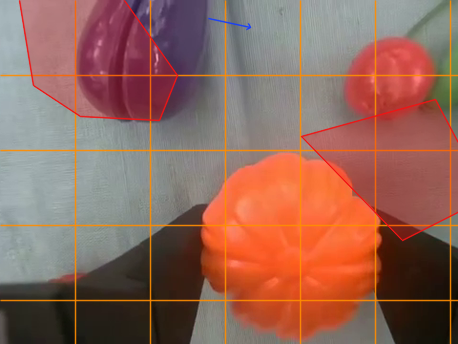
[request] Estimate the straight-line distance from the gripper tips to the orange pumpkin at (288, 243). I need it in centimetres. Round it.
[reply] about 3 centimetres
